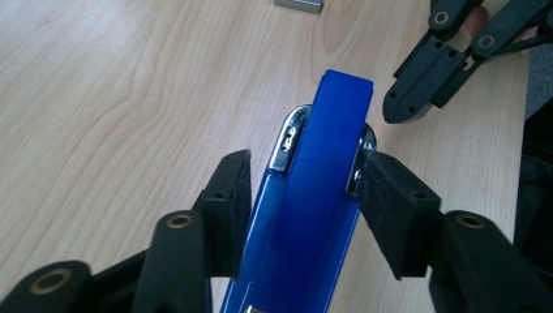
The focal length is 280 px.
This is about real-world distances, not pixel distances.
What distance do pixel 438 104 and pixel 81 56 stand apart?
9.24 inches

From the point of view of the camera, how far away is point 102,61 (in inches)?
8.00

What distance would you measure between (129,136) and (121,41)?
3.16 inches

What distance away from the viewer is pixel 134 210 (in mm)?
166

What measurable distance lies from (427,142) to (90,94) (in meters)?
0.225

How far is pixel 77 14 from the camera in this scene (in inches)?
8.63

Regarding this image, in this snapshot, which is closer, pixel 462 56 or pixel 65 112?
pixel 462 56

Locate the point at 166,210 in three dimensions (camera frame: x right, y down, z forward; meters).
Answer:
(-0.065, 0.032, 0.165)

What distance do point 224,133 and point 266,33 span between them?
0.085 meters

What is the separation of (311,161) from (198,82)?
0.116m

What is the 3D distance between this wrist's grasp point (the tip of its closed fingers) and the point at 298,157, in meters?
0.008

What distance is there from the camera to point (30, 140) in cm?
18.3

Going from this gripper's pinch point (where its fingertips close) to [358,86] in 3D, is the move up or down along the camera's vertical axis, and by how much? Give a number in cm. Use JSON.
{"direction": "up", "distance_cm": 3.8}

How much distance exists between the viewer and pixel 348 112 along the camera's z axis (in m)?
0.122

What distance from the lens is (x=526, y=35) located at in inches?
4.37

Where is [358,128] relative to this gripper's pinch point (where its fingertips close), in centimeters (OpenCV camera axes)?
(2.5, -1.9, 0.5)

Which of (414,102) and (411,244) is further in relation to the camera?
(414,102)

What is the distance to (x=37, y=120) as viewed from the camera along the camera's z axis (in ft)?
0.617

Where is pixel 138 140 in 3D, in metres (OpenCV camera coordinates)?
(-0.089, -0.011, 0.181)

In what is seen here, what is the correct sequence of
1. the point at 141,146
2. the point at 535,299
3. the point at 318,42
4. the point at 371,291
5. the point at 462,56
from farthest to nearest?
the point at 318,42 > the point at 141,146 > the point at 371,291 > the point at 462,56 > the point at 535,299

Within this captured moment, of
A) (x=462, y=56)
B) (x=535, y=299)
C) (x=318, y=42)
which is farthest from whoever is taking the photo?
(x=318, y=42)

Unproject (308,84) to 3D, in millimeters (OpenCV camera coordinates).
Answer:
(21, -49, 192)

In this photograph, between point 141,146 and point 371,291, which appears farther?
point 141,146

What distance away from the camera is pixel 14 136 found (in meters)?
0.184

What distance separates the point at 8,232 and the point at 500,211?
0.283 metres

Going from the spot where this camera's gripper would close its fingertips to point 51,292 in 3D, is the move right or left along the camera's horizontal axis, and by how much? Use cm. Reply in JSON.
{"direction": "left", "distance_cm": 5.1}

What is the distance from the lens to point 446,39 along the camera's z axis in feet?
0.415
